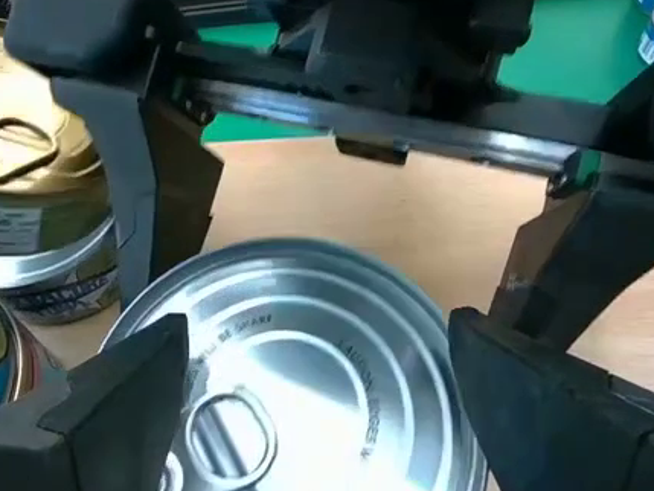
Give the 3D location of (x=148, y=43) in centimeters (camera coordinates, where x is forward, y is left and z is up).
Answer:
(11.0, 4.1, 4.7)

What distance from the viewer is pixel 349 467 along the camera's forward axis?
116 millimetres

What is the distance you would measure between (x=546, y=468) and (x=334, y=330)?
0.06 meters

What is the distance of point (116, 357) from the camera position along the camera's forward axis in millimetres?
78

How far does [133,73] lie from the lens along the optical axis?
11.0 centimetres

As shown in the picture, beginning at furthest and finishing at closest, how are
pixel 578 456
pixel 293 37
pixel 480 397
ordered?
pixel 293 37 → pixel 480 397 → pixel 578 456

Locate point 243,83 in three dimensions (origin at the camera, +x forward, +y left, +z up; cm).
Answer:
(12.6, 2.2, 4.2)

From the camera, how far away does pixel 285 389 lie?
12.3 cm

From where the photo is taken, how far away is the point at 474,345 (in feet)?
0.32

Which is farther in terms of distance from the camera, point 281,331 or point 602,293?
point 281,331

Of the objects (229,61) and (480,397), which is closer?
(480,397)

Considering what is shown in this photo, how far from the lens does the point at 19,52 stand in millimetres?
102

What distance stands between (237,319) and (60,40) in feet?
0.25

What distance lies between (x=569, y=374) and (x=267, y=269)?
70mm

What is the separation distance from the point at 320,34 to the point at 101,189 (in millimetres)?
95

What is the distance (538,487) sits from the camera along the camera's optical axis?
7.9 cm

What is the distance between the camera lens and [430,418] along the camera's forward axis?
119 millimetres

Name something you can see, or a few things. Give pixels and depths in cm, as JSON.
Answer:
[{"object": "silver-topped can", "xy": [287, 348], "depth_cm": 12.7}]
